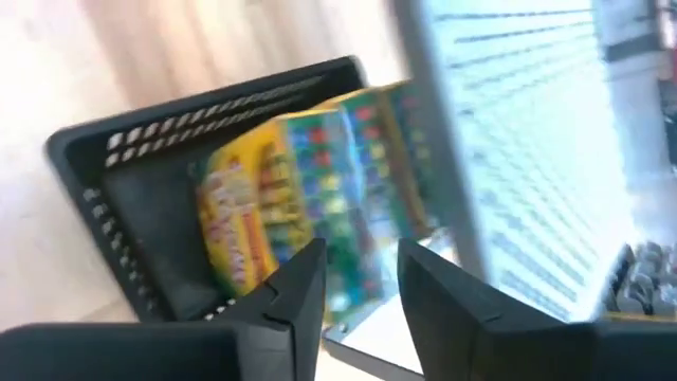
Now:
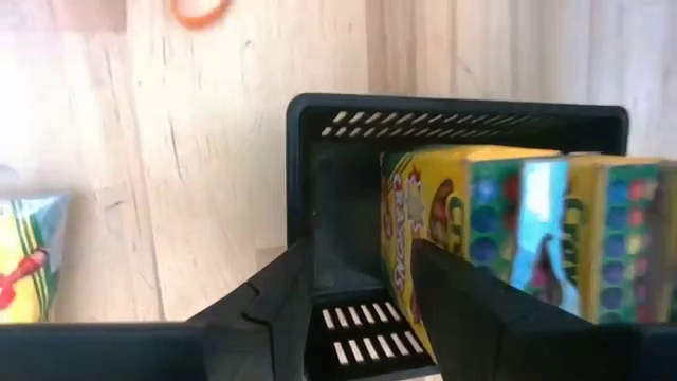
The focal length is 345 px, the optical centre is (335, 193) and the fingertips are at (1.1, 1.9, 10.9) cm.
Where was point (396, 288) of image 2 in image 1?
[236, 284]
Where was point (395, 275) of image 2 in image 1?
[231, 272]
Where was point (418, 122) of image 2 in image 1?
[198, 118]
